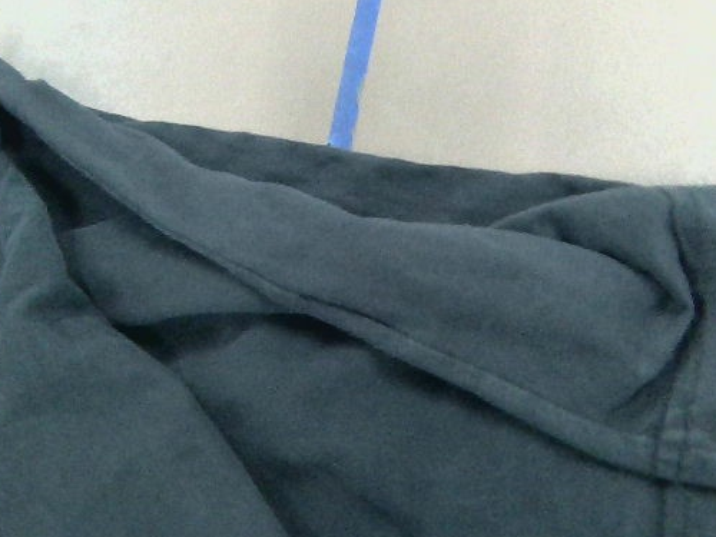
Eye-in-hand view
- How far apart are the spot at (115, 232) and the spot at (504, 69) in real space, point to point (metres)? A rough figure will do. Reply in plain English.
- It comes to 0.15 metres.
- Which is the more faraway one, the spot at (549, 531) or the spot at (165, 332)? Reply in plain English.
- Probably the spot at (165, 332).
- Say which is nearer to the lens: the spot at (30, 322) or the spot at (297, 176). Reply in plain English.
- The spot at (30, 322).
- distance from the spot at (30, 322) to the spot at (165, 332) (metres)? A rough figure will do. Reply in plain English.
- Around 0.04 metres.
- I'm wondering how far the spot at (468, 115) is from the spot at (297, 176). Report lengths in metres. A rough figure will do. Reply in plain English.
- Best guess: 0.07 metres.
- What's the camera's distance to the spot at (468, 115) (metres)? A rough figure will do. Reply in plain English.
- Around 0.24 metres.
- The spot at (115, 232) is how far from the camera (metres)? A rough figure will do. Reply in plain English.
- Roughly 0.23 metres.
